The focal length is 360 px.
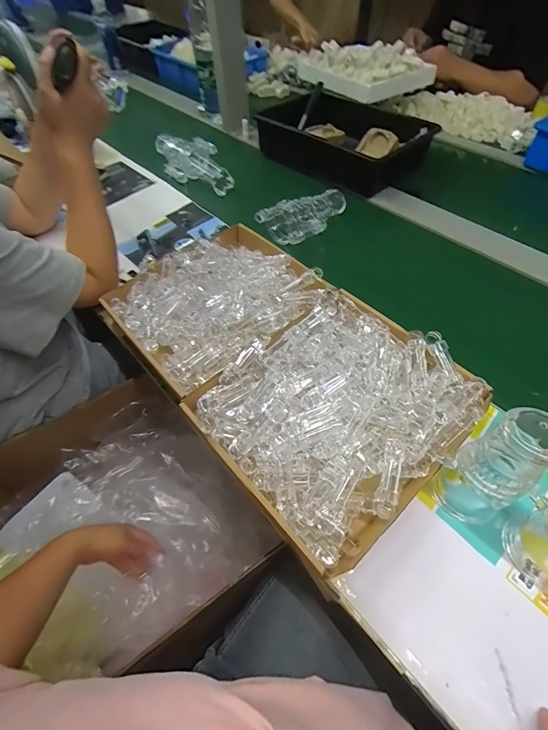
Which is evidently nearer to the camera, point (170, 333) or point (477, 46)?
point (170, 333)

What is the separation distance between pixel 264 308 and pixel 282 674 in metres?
0.481

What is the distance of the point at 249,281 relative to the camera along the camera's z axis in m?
0.591

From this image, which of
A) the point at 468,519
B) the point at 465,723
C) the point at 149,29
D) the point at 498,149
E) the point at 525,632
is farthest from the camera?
the point at 149,29

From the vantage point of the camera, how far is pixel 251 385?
0.492m

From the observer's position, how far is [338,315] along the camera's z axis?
1.718 ft

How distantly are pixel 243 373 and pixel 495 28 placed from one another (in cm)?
143.2

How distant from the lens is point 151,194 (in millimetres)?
940

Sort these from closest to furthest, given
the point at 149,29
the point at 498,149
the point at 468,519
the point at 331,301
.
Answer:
the point at 468,519 → the point at 331,301 → the point at 498,149 → the point at 149,29

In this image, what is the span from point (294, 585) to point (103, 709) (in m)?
0.297

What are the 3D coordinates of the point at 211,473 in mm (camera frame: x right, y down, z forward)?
(-125, 217, 716)

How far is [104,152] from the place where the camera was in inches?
38.63

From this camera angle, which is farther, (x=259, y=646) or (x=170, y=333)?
(x=170, y=333)

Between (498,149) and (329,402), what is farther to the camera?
(498,149)

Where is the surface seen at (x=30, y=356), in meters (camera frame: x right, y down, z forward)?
(-0.418, -0.014, 0.617)

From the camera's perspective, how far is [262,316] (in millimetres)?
575

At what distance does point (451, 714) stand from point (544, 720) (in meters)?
0.078

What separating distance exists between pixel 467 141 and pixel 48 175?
1058 millimetres

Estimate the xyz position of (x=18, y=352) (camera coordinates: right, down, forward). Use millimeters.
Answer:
(-422, -20, 594)

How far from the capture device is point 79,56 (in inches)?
20.47

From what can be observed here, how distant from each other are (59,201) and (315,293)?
2.016ft

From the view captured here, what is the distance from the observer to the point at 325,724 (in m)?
0.359

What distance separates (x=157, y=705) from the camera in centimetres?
25.9
